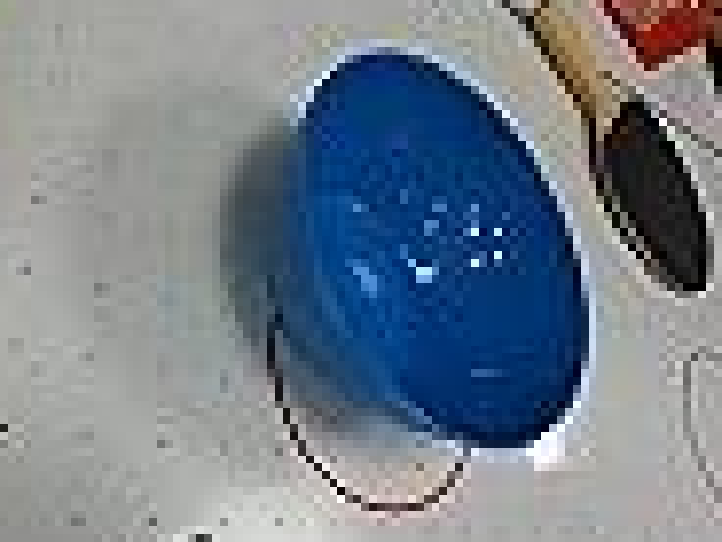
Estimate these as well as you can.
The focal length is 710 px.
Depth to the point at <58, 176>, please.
0.241 m
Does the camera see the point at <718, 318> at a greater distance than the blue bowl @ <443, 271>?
Yes
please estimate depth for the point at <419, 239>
0.337 m
